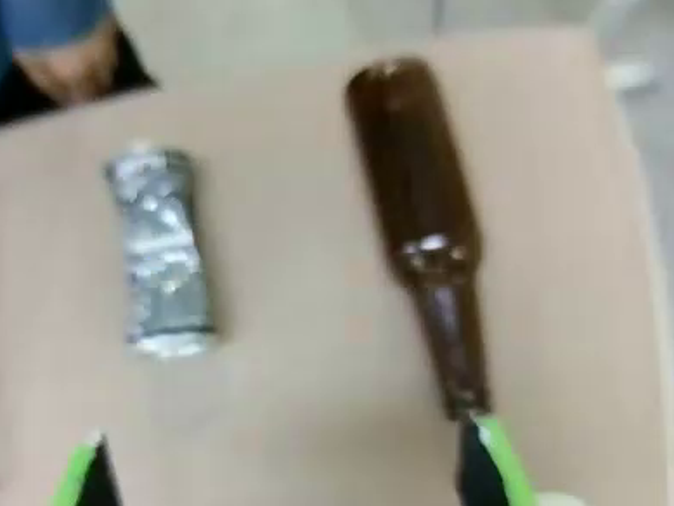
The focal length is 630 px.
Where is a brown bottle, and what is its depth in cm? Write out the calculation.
Location: (406, 141)
Edges: (387, 248), (476, 224)
Size in pixels = sqrt((476 - 387)^2 + (248 - 224)^2) = 92 px
Actual size: about 5.0 cm
Distance from the camera = focal length * actual size / size in pixels = 630 * 5.0 / 92 = 34.2 cm
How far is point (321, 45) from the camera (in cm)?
127.6
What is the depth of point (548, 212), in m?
0.354
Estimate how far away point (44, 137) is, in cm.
42.0
